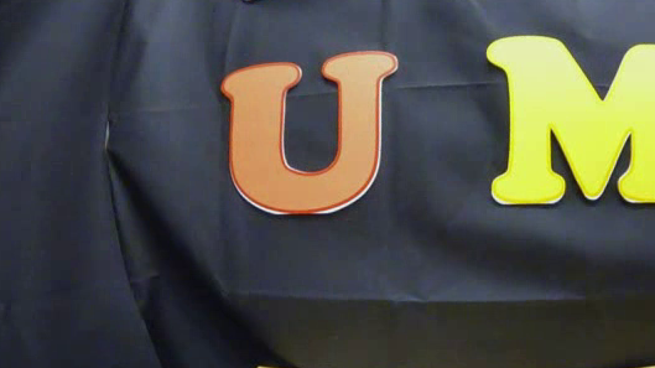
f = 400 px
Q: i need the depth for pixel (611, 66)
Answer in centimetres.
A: around 47.6 centimetres
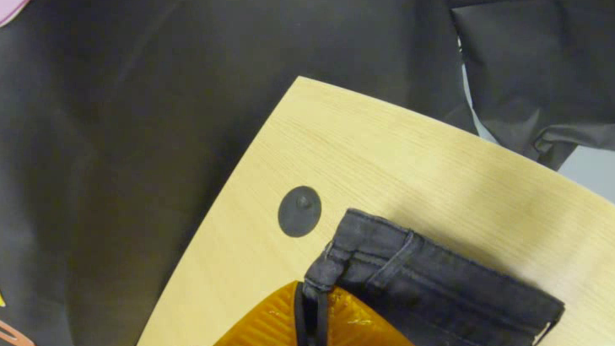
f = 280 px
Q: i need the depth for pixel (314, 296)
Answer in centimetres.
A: around 12.3 centimetres
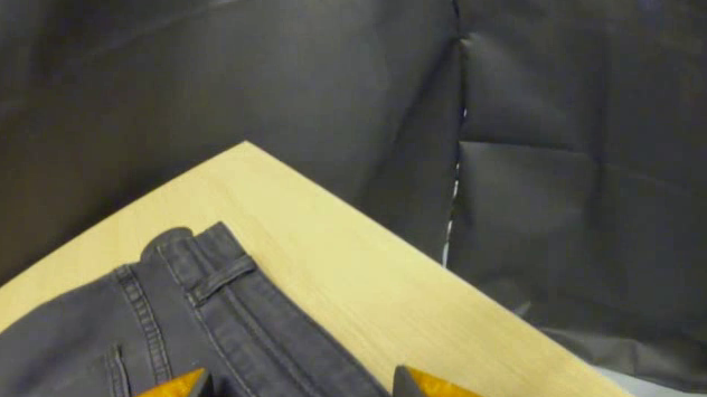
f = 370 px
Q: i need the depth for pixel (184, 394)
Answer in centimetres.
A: around 10.6 centimetres
